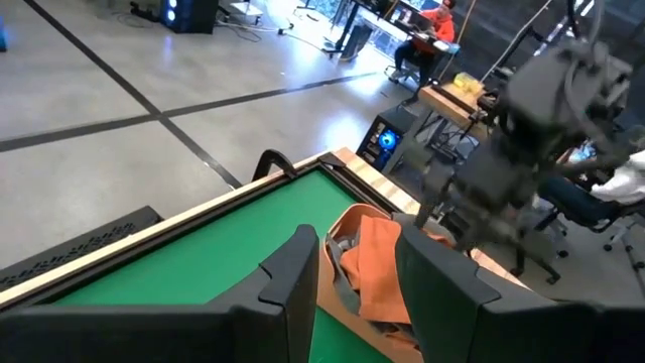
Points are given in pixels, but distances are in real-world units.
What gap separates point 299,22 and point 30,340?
5.636m

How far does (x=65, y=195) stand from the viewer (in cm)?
144.8

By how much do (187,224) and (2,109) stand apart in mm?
1860

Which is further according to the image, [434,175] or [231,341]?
[434,175]

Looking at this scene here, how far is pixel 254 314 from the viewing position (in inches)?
1.73

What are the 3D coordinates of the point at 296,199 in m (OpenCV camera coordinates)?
(-0.069, 0.033, 0.778)

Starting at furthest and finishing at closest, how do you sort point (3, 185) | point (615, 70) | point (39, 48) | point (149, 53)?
1. point (149, 53)
2. point (39, 48)
3. point (3, 185)
4. point (615, 70)

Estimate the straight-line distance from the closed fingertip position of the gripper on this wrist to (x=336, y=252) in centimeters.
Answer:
41.1

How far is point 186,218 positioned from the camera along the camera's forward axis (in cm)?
59.0

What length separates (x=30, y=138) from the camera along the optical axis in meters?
1.608

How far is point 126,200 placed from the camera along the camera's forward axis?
1558 mm

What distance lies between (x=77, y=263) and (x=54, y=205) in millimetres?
1257

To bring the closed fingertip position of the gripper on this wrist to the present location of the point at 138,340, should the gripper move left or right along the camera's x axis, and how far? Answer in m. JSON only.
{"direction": "left", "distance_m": 0.031}

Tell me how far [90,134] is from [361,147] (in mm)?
1965

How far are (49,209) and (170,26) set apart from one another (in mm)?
2631

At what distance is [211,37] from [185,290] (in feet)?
12.083

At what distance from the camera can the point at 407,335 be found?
475 mm

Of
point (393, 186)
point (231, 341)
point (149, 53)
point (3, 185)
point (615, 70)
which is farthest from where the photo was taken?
point (149, 53)

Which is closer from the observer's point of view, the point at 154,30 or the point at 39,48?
the point at 39,48

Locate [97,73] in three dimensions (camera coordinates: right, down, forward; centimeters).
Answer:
(-159.1, -78.2, 224.8)

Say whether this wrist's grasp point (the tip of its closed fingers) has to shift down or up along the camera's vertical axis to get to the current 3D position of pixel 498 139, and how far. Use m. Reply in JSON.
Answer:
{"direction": "up", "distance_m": 0.064}

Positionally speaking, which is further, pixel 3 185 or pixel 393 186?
pixel 3 185

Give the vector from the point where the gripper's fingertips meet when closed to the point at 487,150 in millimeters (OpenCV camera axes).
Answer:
(154, -54, 220)

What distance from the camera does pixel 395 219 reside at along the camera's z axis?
556 millimetres

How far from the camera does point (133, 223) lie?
83.8 centimetres

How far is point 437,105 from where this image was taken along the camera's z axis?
7.138 ft

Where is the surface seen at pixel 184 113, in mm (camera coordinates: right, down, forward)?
(-989, -506, 2285)
